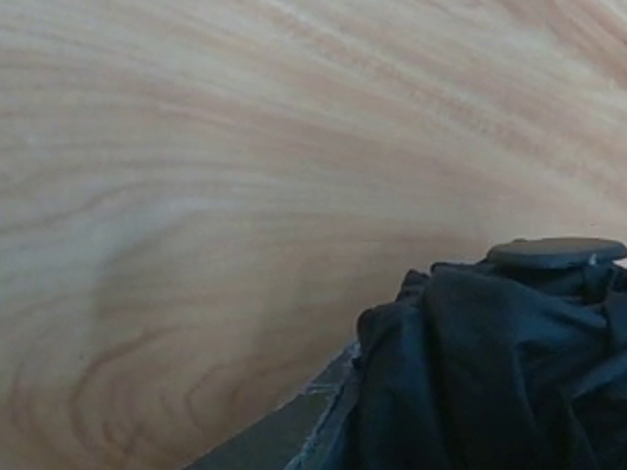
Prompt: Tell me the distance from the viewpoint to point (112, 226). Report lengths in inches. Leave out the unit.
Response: 5.4

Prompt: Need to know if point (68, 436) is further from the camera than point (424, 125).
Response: No

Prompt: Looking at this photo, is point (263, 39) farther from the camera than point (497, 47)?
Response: No

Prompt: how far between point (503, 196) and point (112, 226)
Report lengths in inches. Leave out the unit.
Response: 3.1

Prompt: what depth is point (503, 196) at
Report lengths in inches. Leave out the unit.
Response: 7.0

